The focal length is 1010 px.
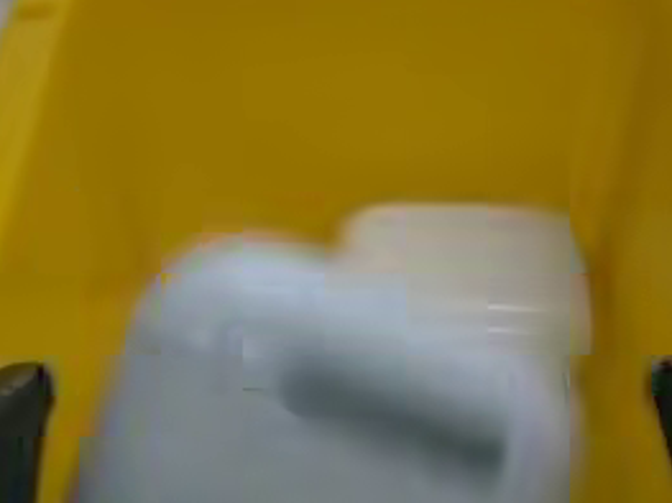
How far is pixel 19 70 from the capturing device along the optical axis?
0.16 meters

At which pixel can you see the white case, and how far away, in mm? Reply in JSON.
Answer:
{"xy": [320, 468], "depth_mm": 89}

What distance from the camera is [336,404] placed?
3.56 inches

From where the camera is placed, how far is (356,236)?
201 mm

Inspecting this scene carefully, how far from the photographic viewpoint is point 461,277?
0.621 feet

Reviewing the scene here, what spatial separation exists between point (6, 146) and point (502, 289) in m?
0.09

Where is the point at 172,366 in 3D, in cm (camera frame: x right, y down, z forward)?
(-1.5, 1.1, 9.1)

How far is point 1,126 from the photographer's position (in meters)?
0.15

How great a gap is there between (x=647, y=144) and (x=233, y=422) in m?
0.12

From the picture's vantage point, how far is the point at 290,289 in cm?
9.5

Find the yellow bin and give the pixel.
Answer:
(269,82)

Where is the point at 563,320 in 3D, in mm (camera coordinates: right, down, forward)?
(41, 13, 186)

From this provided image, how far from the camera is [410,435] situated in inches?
3.55

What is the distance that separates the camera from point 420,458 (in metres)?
0.09
